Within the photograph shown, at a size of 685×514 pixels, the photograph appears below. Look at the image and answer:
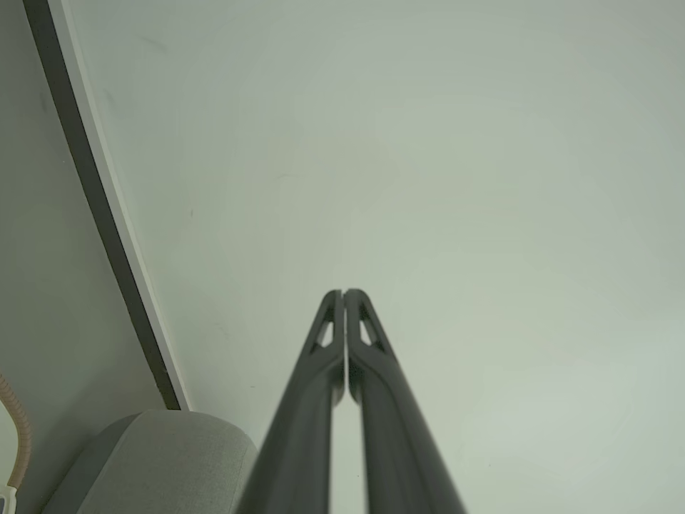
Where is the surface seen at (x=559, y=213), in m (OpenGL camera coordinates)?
(0.394, 0.078, -0.633)

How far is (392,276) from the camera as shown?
706 mm

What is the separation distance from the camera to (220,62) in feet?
1.759

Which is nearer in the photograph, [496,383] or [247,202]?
[247,202]

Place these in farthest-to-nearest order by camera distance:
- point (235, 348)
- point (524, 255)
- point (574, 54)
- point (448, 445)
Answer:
point (448, 445) → point (235, 348) → point (524, 255) → point (574, 54)

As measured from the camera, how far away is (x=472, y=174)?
0.607 m

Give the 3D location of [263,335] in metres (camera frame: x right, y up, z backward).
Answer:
(-0.181, -0.180, -0.787)

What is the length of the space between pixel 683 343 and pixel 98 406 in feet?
4.190

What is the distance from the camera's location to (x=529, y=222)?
2.111ft

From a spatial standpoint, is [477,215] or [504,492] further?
[504,492]

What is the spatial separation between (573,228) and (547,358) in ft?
1.072

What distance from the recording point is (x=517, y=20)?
50.3 centimetres

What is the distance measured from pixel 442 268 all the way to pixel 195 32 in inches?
22.84

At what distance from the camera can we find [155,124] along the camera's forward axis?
580 mm

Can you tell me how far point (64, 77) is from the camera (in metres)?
0.540

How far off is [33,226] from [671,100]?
40.26 inches

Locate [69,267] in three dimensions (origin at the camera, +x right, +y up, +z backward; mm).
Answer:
(-487, -18, -597)

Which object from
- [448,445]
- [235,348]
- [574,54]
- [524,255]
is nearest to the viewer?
[574,54]

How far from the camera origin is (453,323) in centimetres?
75.7

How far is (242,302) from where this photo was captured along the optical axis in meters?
0.745

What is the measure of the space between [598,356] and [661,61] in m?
0.601

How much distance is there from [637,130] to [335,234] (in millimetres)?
531

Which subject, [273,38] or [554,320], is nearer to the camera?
[273,38]
